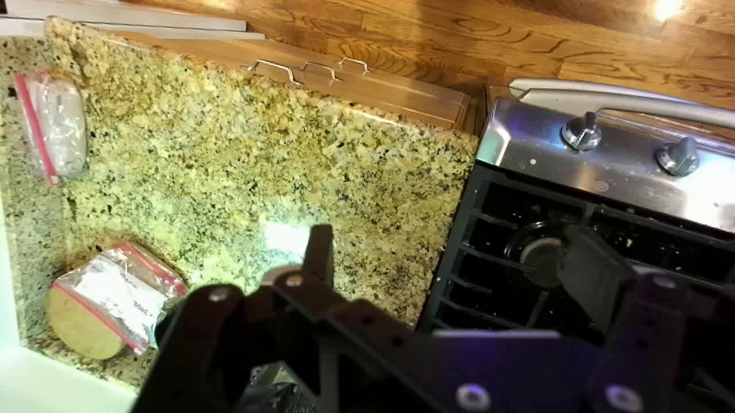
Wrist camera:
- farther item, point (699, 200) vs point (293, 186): point (293, 186)
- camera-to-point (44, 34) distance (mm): 737
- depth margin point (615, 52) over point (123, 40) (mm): 226
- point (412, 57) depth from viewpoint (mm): 1039
